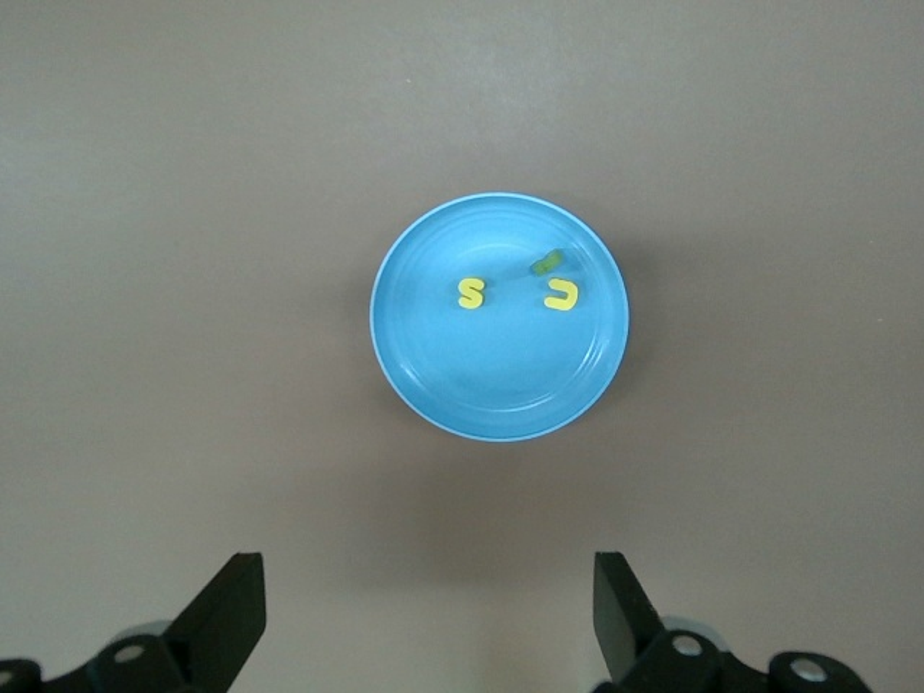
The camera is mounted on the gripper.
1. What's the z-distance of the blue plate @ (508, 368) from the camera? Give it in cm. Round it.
About 46 cm.
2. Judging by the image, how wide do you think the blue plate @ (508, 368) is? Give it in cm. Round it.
About 20 cm.
